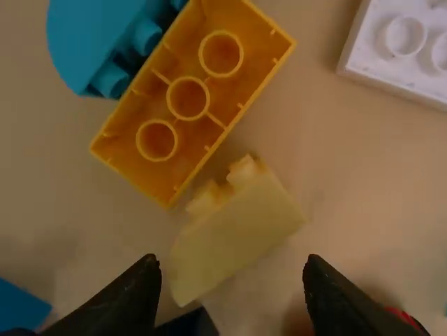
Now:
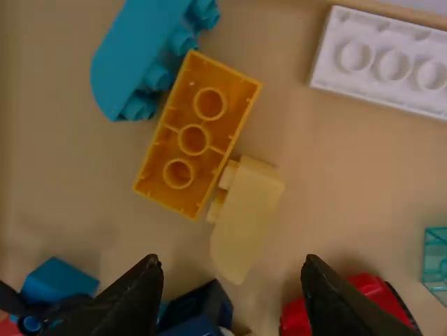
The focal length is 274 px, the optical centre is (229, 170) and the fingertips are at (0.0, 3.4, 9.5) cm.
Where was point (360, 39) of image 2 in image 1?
[410, 13]
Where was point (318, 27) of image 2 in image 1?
[353, 0]
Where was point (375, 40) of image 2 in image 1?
[427, 17]
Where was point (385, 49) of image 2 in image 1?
[438, 30]
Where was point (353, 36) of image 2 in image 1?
[402, 9]
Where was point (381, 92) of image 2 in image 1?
[429, 84]
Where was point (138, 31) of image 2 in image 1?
out of view
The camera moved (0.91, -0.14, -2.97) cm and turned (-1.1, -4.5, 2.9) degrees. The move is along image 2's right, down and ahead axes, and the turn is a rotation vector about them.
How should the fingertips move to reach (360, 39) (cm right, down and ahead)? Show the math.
Match in image 1: (410, 13)
Lens distortion: small
Without the rotation = (410, 13) rotated by (1.1, 4.5, -2.9) degrees = (436, -14)
Parallax in x = 436 - 360 = 76 px
Pixels from centre = 436 - 229 = 207 px
Depth = (focal length * move right - pixels from centre * move ahead) / parallax = (274 * 0.91 - 207 * (-2.97)) / 76 = (249.34 - (-614.79)) / 76 = 864.13 / 76 = 11.4 cm
Right of the camera = (x - centre x) * depth / focal length = (360 - 229) * 11.4 / 274 = 5.5 cm
Down from the camera = (y - centre y) * depth / focal length = (39 - 170) * 11.4 / 274 = -5.5 cm
From the fingertips = (right, down, depth) - fingertips = (5.5, -5.5, 11.4) - (0.0, 3.4, 9.5) = (5.5, -8.9, 1.9) cm
Would closing now pinch that exact spot? no
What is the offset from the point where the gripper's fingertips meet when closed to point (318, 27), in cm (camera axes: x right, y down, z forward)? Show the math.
Match in image 1: (353, 0)
Lens distortion: small
Without the rotation = (353, 0) rotated by (1.1, 4.5, -2.9) degrees = (372, -21)
Parallax in x = 372 - 318 = 54 px
Pixels from centre = 372 - 229 = 143 px
Depth = (focal length * move right - pixels from centre * move ahead) / parallax = (274 * 0.91 - 143 * (-2.97)) / 54 = (249.34 - (-424.71)) / 54 = 674.05 / 54 = 12.5 cm
Right of the camera = (x - centre x) * depth / focal length = (318 - 229) * 12.5 / 274 = 4.1 cm
Down from the camera = (y - centre y) * depth / focal length = (27 - 170) * 12.5 / 274 = -6.5 cm
From the fingertips = (right, down, depth) - fingertips = (4.1, -6.5, 12.5) - (0.0, 3.4, 9.5) = (4.1, -9.9, 3.0) cm
Would closing now pinch that exact spot? no
